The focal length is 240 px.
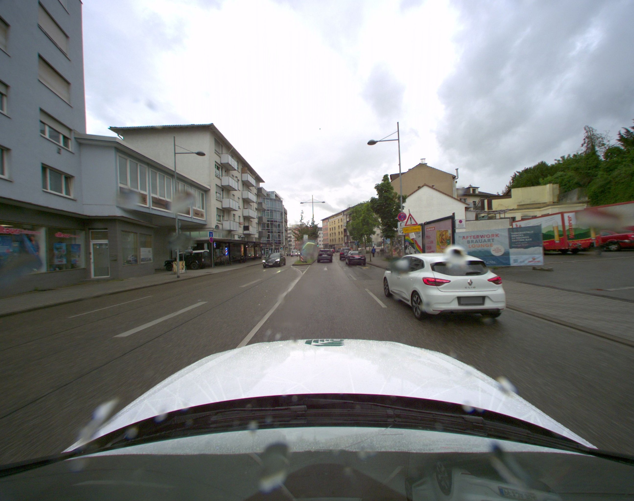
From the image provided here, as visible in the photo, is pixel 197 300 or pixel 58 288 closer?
pixel 197 300

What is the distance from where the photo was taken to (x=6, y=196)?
1020 cm

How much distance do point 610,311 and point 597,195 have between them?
4477 centimetres

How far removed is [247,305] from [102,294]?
8735 millimetres

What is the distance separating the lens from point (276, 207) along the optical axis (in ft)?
220

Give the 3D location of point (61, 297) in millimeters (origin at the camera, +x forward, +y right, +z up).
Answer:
(9651, -10580, -1950)

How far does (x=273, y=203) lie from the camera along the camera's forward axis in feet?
218

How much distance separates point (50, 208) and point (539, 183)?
71.1 meters

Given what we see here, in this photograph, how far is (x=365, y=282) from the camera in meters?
10.9

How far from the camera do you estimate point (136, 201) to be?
17223 mm

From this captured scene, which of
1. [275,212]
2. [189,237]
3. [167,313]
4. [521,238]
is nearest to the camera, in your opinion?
[167,313]

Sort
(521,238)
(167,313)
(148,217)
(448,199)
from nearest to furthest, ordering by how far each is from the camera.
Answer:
(167,313) < (521,238) < (148,217) < (448,199)

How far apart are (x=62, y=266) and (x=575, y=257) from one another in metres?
28.3

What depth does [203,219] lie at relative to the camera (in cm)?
2652

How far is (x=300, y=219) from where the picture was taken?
1030 inches

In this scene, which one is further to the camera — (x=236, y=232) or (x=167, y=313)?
(x=236, y=232)

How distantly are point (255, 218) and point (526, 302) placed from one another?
130ft

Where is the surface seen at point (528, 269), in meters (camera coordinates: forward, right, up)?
(10.66, 9.32, -0.92)

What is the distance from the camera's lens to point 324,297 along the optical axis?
7.51 m

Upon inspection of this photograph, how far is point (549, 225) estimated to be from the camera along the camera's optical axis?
15.4 metres

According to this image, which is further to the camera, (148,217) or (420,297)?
(148,217)

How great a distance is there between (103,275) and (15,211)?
5.87 metres

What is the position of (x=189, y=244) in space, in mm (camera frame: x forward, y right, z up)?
(27383, -15204, 499)
